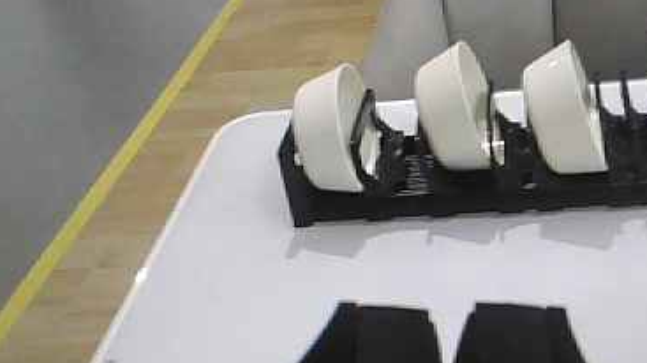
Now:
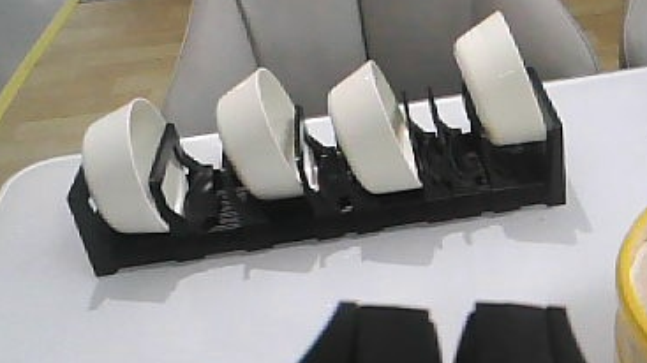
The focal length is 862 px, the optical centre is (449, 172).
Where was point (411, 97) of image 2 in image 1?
[602, 78]
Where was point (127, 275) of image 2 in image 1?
[322, 229]
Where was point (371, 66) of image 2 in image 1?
[568, 45]
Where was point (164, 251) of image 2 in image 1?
[356, 209]
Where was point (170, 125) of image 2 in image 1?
[369, 91]
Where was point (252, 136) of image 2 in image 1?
[448, 107]
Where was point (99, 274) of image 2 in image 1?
[297, 225]
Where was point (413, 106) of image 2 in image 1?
[604, 87]
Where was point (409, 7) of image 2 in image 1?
out of view
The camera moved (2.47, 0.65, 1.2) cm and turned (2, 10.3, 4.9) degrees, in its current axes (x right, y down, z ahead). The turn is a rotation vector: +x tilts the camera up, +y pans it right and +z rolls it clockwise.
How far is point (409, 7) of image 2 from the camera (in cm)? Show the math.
In image 1: out of view, so can't triangulate
Depth by eye ~ 103.6 cm
